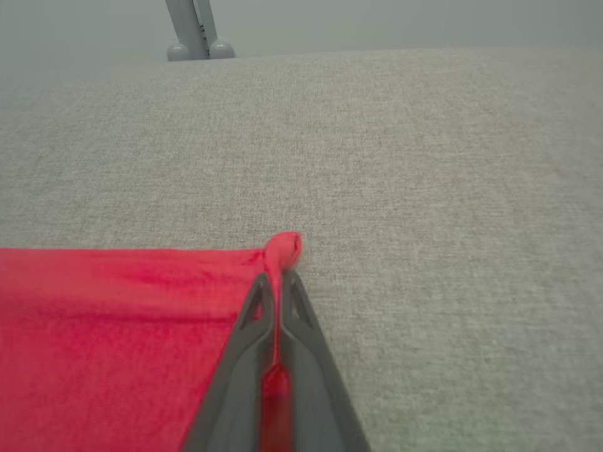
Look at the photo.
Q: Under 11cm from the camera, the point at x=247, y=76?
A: no
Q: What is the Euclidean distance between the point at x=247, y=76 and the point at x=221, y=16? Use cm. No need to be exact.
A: 37cm
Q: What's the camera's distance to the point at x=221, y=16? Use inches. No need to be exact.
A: 19in
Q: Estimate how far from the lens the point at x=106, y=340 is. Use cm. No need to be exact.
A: 9cm
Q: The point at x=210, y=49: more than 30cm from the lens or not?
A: yes
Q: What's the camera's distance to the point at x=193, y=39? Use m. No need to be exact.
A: 0.51m
